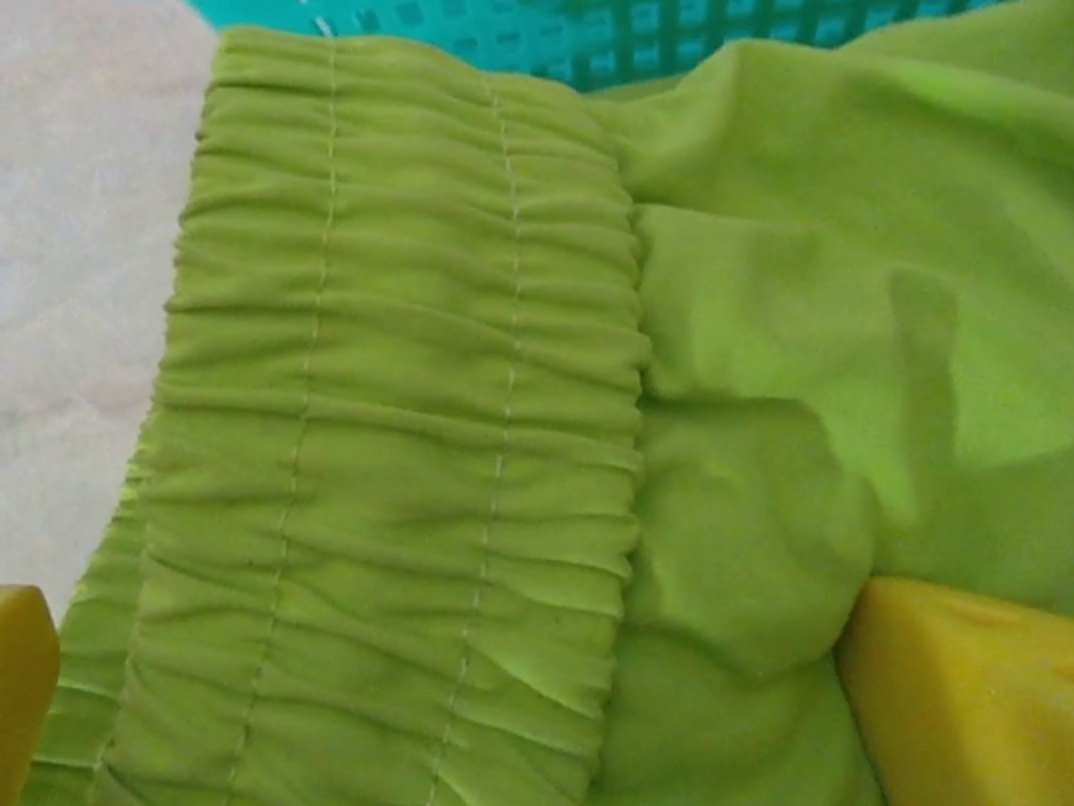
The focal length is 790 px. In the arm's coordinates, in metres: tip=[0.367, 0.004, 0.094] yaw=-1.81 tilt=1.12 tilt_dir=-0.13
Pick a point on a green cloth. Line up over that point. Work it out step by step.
Green cloth: pixel (559, 397)
Going straight down, the gripper lands at: (445, 625)
Error right in the image ≈ 0.017 m
Error up in the image ≈ 0.019 m
Image right, in the arm's axes = (cos(yaw), sin(yaw)) = (cos(-1.81), sin(-1.81)) = (-0.237, -0.972)
Image up, in the arm's axes = (-sin(yaw), cos(yaw)) = (0.972, -0.237)
Move = error right × image right + error up × image up = 0.017 × (-0.237, -0.972) + 0.019 × (0.972, -0.237) = (0.014, -0.021) m
Goal = tip + move = (0.367, 0.004) + (0.014, -0.021) = (0.381, -0.017) m
Length of the move = √(0.014² + (-0.021)²) = 0.025 m
Lined up before the move (within 0.02 m)? 0.025 ≥ 0.02, so no
